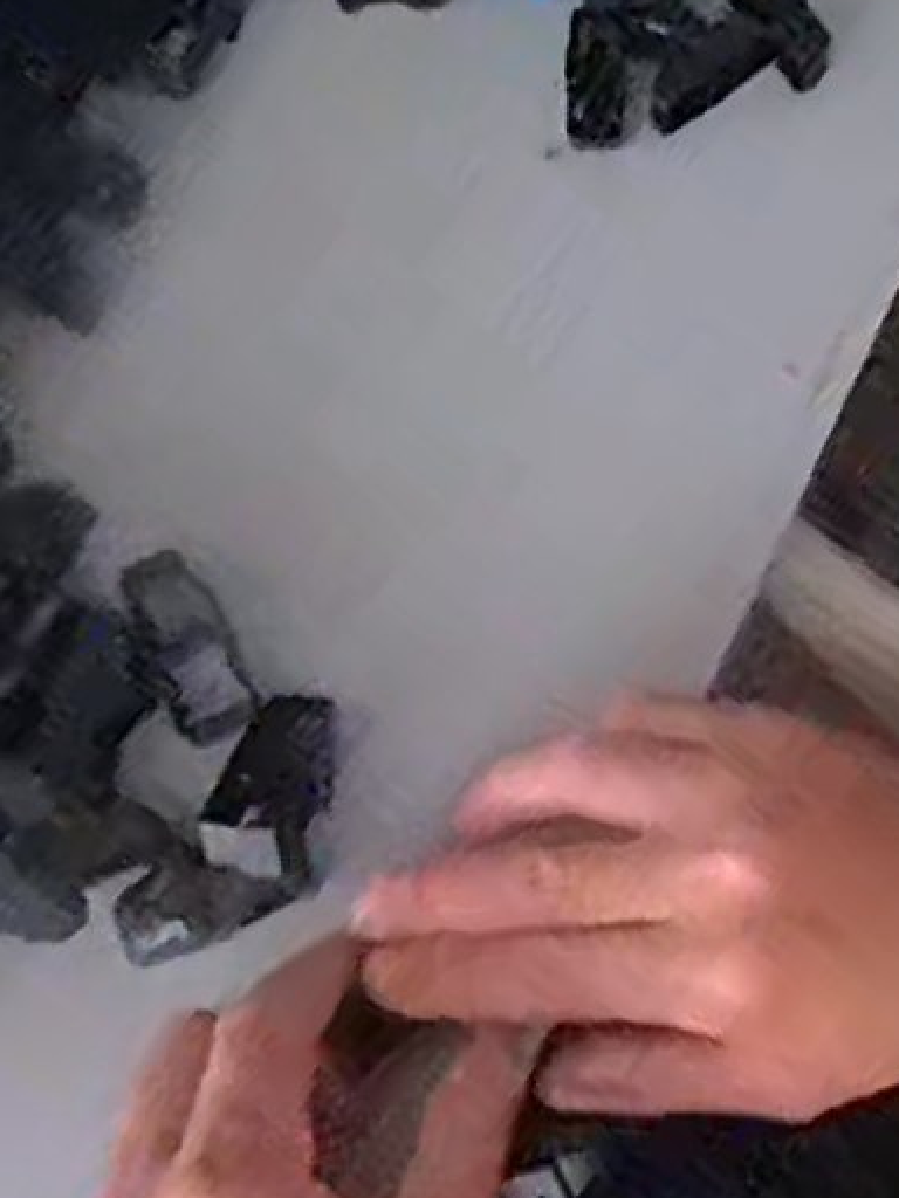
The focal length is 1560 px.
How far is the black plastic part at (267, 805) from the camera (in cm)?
40.9
